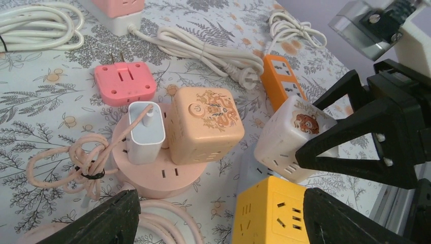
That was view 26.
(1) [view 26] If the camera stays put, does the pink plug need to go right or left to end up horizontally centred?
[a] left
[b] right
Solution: b
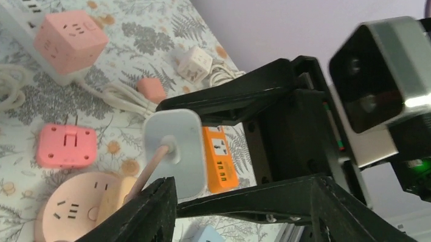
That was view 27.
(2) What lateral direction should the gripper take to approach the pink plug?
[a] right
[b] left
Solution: b
